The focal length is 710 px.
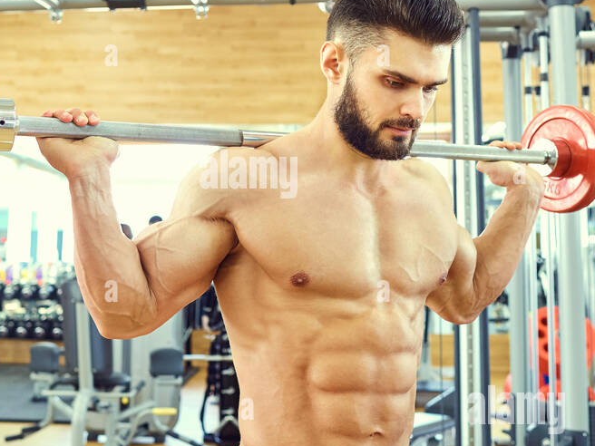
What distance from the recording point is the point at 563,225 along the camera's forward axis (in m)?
2.21

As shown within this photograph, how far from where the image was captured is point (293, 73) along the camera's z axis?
23.2ft

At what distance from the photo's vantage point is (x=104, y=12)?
23.1ft

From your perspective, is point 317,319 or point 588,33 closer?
point 317,319

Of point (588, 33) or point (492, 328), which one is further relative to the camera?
point (492, 328)

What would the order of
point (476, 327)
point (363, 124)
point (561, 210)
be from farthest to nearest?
point (476, 327) > point (561, 210) > point (363, 124)

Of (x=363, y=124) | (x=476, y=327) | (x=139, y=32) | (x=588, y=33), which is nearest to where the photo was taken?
(x=363, y=124)

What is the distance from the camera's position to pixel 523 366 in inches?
113

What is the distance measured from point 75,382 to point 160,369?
820mm

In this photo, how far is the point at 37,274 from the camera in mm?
8400

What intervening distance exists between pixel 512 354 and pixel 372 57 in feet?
6.41

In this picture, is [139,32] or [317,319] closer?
[317,319]

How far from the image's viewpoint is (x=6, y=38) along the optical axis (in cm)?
699

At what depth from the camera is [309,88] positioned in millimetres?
7021

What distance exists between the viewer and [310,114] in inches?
275

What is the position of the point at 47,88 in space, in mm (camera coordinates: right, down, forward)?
(-2508, -1350, 6951)

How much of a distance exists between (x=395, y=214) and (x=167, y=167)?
829cm

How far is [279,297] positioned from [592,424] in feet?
6.58

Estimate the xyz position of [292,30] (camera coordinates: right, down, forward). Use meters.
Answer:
(-0.06, -1.93, 7.10)

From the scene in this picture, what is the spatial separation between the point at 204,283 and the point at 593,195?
2.94 ft

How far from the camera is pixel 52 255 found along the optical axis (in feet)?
29.5

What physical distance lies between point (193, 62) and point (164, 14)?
23.0 inches

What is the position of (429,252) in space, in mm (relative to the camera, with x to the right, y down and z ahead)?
(265, 59, 1459)
